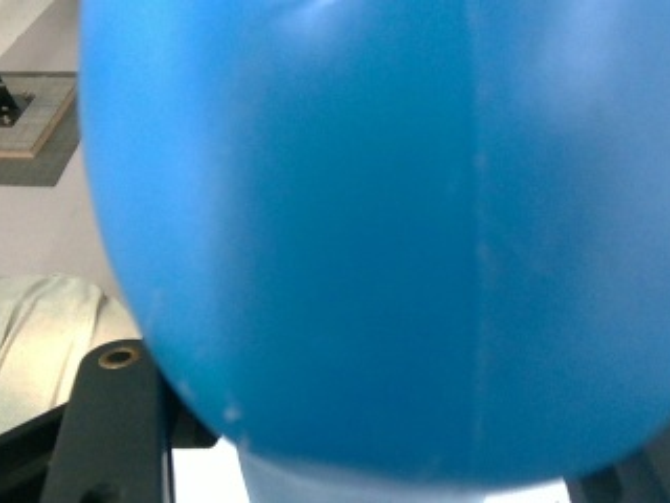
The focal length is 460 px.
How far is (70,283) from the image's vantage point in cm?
44.1

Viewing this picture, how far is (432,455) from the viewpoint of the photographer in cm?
6.1

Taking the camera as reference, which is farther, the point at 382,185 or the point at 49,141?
the point at 49,141

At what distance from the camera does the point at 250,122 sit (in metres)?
0.048

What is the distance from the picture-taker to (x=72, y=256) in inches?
44.50

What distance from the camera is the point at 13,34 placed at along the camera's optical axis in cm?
189.8

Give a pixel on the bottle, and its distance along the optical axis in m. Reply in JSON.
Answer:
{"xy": [415, 229], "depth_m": 0.051}

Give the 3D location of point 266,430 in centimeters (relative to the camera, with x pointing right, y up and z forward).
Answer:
(-0.9, -2.4, 6.2)

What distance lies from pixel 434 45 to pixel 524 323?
0.033m

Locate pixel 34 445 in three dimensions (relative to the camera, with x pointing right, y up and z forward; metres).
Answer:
(-0.048, -0.031, 0.070)

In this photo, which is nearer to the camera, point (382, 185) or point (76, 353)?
point (382, 185)

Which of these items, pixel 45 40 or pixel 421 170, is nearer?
pixel 421 170

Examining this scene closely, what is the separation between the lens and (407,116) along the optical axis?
47mm

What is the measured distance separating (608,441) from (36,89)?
6.613 ft

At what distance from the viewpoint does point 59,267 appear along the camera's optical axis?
110.6cm

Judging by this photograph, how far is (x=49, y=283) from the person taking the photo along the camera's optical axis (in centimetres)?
42.9

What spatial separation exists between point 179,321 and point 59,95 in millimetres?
1899
